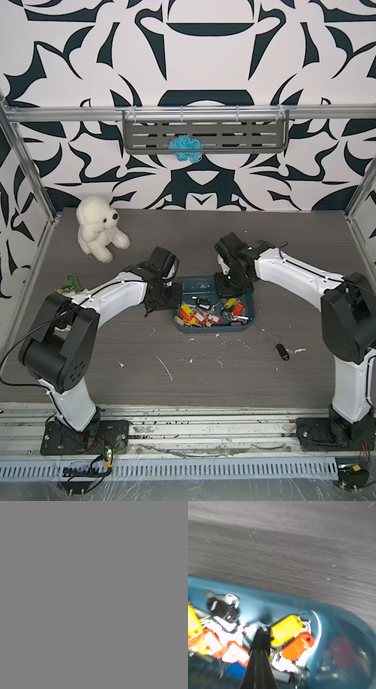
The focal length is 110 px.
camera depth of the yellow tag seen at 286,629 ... 13.7 cm.
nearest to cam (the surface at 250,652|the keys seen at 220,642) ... The surface at 250,652.
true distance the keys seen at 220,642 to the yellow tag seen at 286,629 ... 9.8 cm.
